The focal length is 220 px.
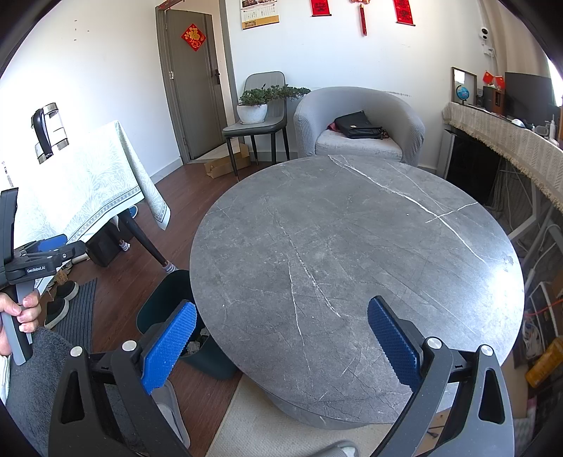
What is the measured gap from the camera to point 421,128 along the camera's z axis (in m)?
0.800

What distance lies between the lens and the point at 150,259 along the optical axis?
1.025 m

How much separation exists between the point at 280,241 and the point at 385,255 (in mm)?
120

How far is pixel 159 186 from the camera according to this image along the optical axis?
1851 millimetres

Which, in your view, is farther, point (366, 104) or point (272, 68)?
point (272, 68)

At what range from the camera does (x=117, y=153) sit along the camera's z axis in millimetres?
481

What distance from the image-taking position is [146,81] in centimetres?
140.6

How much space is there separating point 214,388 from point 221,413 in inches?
3.48

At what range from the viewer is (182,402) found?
1.583ft

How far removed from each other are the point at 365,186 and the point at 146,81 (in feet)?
7.662

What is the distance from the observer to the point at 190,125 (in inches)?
83.71

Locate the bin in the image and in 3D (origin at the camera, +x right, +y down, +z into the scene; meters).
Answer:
(165,298), at (-0.329, 0.175, 0.534)

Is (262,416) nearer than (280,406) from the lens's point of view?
No

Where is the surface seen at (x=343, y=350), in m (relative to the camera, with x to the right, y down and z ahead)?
(0.047, 0.086, 0.143)

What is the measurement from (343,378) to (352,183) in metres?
0.300

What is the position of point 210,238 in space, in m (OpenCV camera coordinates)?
(-0.089, 0.002, 0.264)

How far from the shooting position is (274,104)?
141.0 centimetres

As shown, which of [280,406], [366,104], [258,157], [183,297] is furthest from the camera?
[258,157]
